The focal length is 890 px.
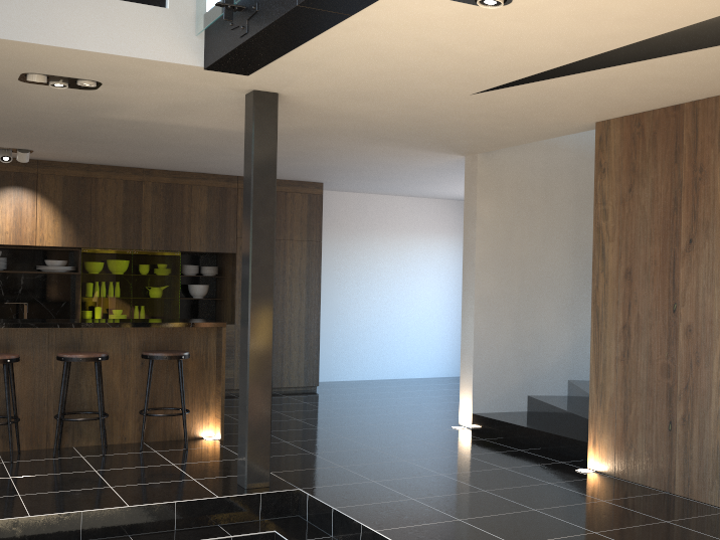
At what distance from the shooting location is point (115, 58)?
5.36 metres

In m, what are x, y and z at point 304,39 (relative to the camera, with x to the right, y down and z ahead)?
(-0.29, -1.21, 4.72)

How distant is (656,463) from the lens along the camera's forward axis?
20.2ft

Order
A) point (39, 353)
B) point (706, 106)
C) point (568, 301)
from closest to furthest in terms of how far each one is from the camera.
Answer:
point (706, 106) → point (39, 353) → point (568, 301)

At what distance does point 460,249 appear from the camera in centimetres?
1359

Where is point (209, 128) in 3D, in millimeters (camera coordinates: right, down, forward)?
(-1272, -1202, 7690)

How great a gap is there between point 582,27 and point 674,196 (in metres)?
2.14

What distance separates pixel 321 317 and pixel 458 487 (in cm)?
660

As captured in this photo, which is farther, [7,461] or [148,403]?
[148,403]

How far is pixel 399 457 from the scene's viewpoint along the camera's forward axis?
23.7 ft

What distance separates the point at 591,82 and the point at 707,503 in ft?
9.33

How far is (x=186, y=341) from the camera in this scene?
26.0 feet

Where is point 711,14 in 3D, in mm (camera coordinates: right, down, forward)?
(1634, -1188, 4083)

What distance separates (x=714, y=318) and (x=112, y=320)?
4.97 meters

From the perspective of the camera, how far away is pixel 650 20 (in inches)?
166

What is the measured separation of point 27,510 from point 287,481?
5.59 feet

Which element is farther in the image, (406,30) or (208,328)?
(208,328)

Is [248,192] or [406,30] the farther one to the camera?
[248,192]

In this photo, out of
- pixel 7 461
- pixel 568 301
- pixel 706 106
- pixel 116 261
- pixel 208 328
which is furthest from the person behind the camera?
pixel 116 261

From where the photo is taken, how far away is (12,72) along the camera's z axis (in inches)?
230

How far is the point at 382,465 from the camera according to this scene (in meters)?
6.88

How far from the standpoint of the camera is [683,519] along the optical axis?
5.34m

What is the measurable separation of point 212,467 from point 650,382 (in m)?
3.28
